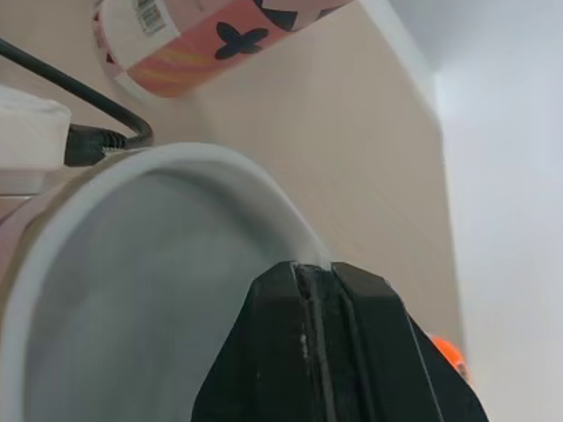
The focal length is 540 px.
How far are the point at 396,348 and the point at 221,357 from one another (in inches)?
0.89

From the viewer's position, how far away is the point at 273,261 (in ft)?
0.340

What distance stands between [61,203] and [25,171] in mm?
51

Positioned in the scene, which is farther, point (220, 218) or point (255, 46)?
point (255, 46)

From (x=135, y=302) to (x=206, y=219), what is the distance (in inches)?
0.75

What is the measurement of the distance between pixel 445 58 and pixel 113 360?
0.824 meters

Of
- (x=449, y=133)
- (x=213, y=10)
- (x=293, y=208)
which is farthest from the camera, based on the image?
(x=449, y=133)

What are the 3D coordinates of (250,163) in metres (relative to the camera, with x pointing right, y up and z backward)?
(-0.005, 0.008, -0.091)

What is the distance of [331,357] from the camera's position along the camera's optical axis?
66 millimetres

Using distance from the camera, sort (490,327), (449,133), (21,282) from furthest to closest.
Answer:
(449,133) → (490,327) → (21,282)

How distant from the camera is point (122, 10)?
0.874 feet

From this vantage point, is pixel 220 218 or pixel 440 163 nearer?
pixel 220 218

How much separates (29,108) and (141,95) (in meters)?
0.187

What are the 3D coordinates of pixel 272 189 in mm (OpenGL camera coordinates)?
(-2, 4, -94)

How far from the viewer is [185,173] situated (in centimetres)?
8.9

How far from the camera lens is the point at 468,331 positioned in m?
0.580

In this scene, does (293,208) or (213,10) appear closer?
(293,208)

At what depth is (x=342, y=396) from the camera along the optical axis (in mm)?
62

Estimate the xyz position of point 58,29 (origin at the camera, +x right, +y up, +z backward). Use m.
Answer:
(-0.105, 0.086, -0.258)

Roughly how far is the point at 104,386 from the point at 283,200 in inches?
1.69

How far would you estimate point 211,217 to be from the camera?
99 millimetres

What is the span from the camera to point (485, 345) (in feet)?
1.843

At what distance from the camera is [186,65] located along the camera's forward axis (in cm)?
27.0
